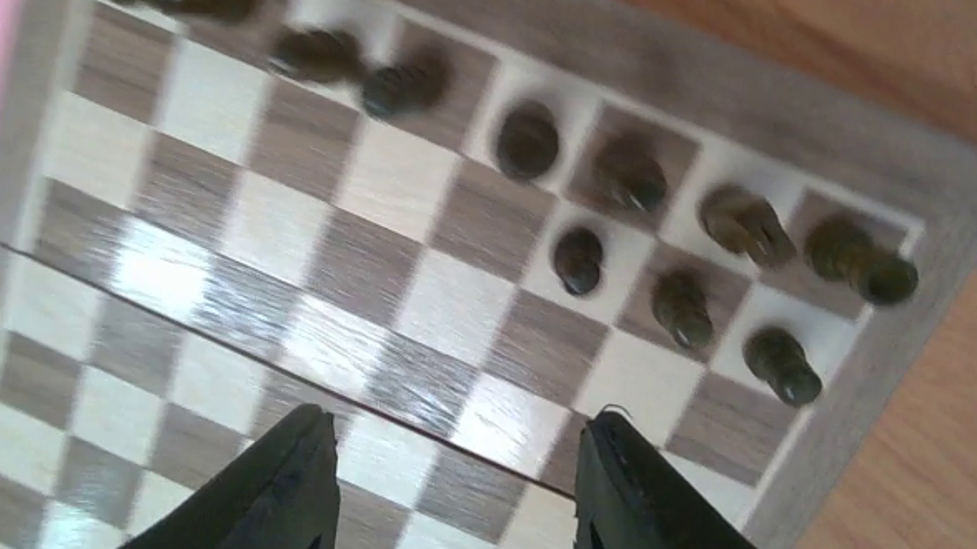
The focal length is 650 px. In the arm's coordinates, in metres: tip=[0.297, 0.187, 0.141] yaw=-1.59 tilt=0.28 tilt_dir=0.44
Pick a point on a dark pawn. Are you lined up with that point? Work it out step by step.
Dark pawn: pixel (774, 355)
Where the gripper would land: (508, 260)
Gap right in the image ~ 0.074 m
Gap up in the image ~ -0.022 m
Image right, in the arm's axes = (cos(yaw), sin(yaw)) = (cos(-1.59), sin(-1.59)) = (-0.019, -1.000)
Image up, in the arm's axes = (-sin(yaw), cos(yaw)) = (1.000, -0.019)
Move = gap right * image right + gap up * image up = 0.074 * (-0.019, -1.000) + (-0.022) * (1.000, -0.019) = (-0.023, -0.074) m
New position = tip + move = (0.297, 0.187) + (-0.023, -0.074) = (0.274, 0.113) m
Length of the move = sqrt((-0.023)**2 + (-0.074)**2) = 0.077 m
Lined up (within 0.02 m)? 0.077 >= 0.02, so no
